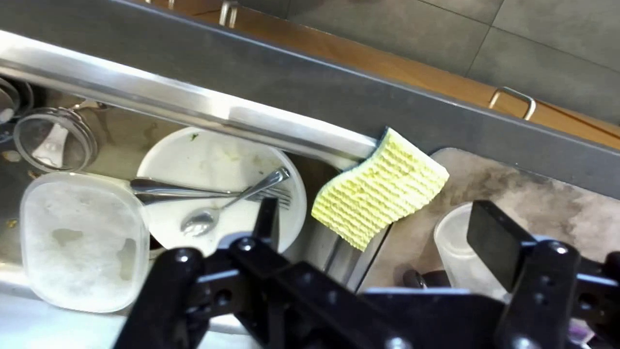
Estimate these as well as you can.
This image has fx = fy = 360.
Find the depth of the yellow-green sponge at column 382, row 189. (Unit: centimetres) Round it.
I'd say 31 cm.
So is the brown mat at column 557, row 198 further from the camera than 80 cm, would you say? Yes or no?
no
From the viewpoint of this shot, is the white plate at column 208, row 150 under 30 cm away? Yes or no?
no
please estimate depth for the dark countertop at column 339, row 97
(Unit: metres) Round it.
About 0.30 m.
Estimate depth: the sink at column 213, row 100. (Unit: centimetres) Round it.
The depth is 29 cm.
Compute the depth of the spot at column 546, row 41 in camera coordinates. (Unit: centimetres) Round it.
Somewhere near 111 cm.
